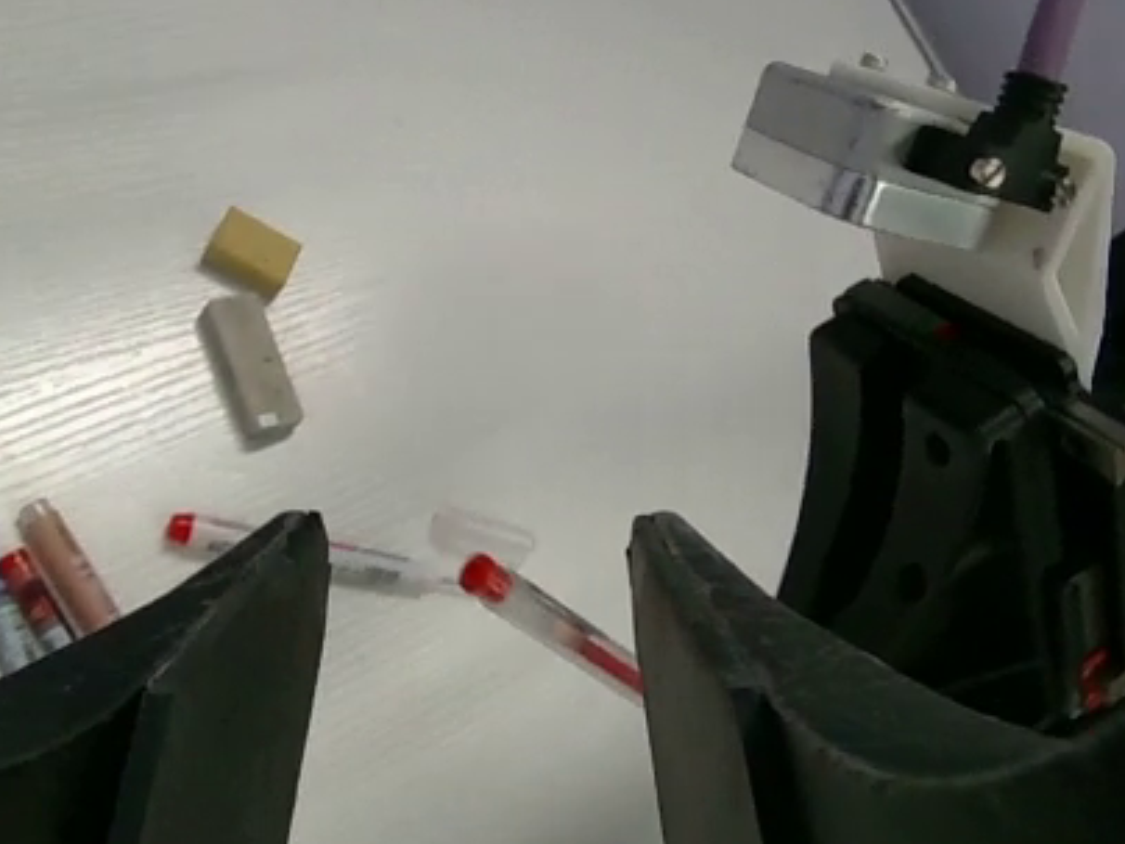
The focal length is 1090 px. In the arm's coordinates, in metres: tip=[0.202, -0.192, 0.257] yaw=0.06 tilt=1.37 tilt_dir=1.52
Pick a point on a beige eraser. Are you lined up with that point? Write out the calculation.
Beige eraser: at (252, 254)
Where the gripper would land if it went straight down: (132, 762)
Gap right in the image ≈ 0.016 m
Gap up in the image ≈ 0.188 m
Image right, in the arm's axes = (cos(yaw), sin(yaw)) = (cos(0.06), sin(0.06)) = (0.998, 0.060)
Image up, in the arm's axes = (-sin(yaw), cos(yaw)) = (-0.060, 0.998)
Move = gap right × image right + gap up × image up = 0.016 × (0.998, 0.060) + 0.188 × (-0.060, 0.998) = (0.005, 0.189) m
New position = tip + move = (0.202, -0.192) + (0.005, 0.189) = (0.207, -0.003) m
Length of the move = √(0.005² + 0.189²) = 0.189 m
Lined up (within 0.02 m)? 0.189 ≥ 0.02, so no
